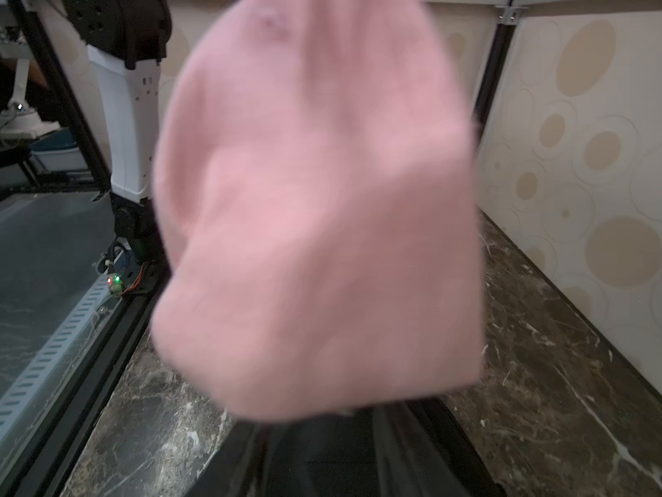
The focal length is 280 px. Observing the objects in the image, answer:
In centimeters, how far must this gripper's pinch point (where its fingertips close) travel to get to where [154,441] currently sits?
33.5

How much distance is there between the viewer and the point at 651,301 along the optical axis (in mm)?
416

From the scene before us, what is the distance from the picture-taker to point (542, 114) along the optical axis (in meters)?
0.582

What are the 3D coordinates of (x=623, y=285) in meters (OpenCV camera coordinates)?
(0.461, 0.055, 0.450)

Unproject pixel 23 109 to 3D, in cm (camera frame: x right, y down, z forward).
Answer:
(-118.6, -50.0, 103.5)

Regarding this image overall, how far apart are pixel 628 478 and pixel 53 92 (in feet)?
3.791

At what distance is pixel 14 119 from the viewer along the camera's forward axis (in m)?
1.020

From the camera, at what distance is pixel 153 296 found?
0.479 metres

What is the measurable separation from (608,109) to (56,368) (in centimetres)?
90.6

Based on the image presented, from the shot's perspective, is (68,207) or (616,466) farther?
(68,207)

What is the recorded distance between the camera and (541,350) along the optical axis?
42.2 centimetres

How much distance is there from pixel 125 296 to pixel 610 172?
833 mm

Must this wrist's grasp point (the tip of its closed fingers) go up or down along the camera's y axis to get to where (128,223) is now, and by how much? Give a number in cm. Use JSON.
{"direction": "up", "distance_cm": 9.0}

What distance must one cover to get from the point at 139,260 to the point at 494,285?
664mm

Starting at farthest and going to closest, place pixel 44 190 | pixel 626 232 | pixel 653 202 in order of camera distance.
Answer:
pixel 44 190 → pixel 626 232 → pixel 653 202

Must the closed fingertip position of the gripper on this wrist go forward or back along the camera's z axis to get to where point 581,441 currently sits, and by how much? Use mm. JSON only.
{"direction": "forward", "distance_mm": 236}

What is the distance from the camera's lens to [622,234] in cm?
44.9

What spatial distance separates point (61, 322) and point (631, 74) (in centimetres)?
94.5

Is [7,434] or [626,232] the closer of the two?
[7,434]

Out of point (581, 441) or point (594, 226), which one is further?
point (594, 226)

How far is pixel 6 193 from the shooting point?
0.745 meters

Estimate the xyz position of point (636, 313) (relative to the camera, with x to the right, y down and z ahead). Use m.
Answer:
(0.463, 0.092, 0.432)

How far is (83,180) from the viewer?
0.836 meters

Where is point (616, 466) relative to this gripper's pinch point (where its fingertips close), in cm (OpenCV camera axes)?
(31.5, 17.3, 21.8)

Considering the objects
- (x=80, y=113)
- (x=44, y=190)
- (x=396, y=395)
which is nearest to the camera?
(x=396, y=395)

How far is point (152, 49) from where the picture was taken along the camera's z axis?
34.4 cm

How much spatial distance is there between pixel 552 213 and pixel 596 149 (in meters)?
0.126
